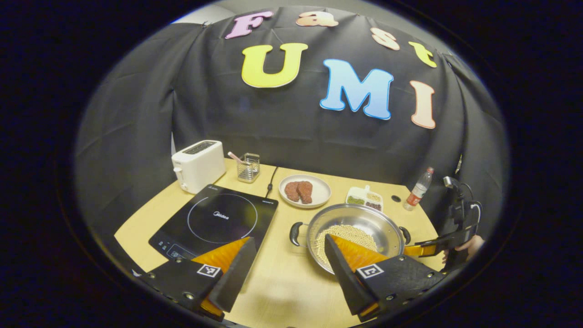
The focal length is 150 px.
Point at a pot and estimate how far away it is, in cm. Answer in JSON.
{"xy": [357, 215], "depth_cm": 44.8}
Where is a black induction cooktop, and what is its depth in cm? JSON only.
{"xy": [225, 215], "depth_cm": 38.6}
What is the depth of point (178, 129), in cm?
79.7
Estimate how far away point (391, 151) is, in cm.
70.9
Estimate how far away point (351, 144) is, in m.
0.74
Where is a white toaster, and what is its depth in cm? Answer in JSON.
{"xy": [199, 161], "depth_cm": 48.7}
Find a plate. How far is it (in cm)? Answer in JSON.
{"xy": [320, 188], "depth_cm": 65.4}
